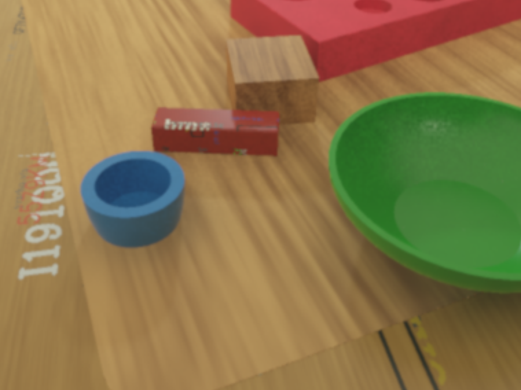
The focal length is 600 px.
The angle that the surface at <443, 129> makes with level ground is 45 degrees.
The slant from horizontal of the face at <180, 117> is 0 degrees.
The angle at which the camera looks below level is 42 degrees.
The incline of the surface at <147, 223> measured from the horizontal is 87 degrees.
